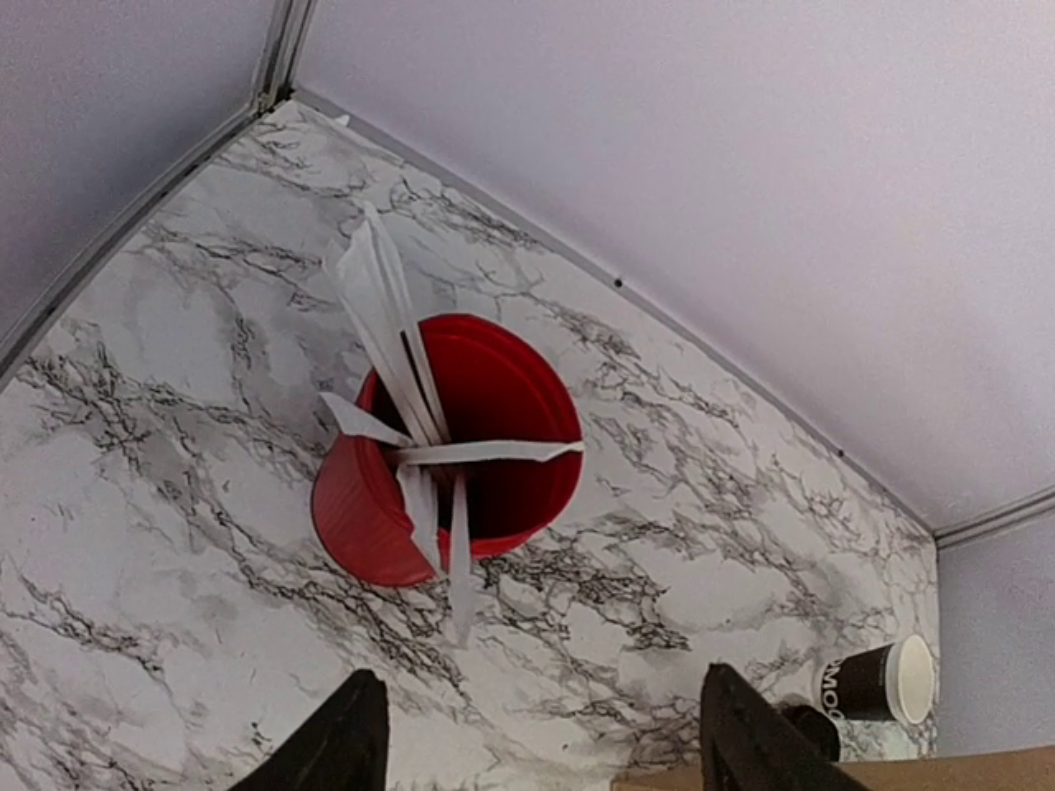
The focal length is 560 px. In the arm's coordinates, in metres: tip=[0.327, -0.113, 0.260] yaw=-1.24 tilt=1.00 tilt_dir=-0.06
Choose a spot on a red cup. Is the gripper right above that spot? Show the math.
Red cup: pixel (500, 391)
Where the gripper would land: (328, 663)
Offset right in the picture ≈ 0.055 m
Offset up in the picture ≈ 0.140 m
Picture right, in the arm's axes = (cos(yaw), sin(yaw)) = (cos(-1.24), sin(-1.24)) = (0.325, -0.946)
Picture up, in the arm's axes = (-sin(yaw), cos(yaw)) = (0.946, 0.325)
Move = offset right × picture right + offset up × picture up = 0.055 × (0.325, -0.946) + 0.140 × (0.946, 0.325) = (0.150, -0.007) m
Goal = tip + move = (0.327, -0.113) + (0.150, -0.007) = (0.477, -0.120) m
Distance to move = √(0.150² + (-0.007)²) = 0.150 m
Lined up (within 0.02 m)? 0.150 ≥ 0.02, so no
